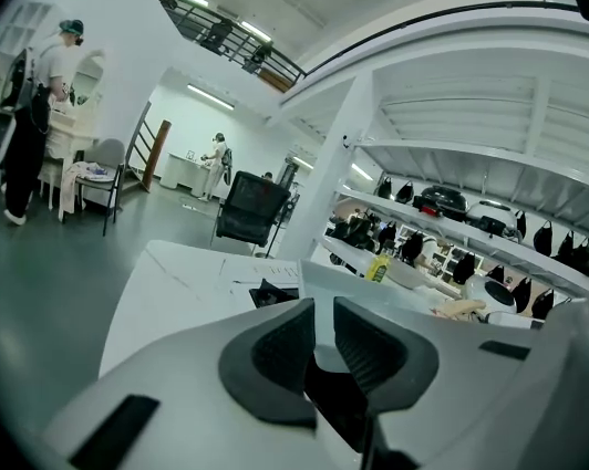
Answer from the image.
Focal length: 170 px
**Find how much deeper the spot at pixel (240, 144) is than the spot at pixel (327, 82) in this image.**
2.29 meters

**Find how much deeper the spot at pixel (320, 94) is than the spot at pixel (473, 190) in this image.**
1.00 meters

**Find how much deeper the spot at pixel (250, 98) is than the spot at pixel (398, 164) in this image.**
1.73 meters

**So how far is the spot at pixel (250, 98) from the spot at pixel (240, 144)?**
1.26 meters

**How far is the spot at pixel (305, 113) from me, looking through this camera?**
2.59 meters

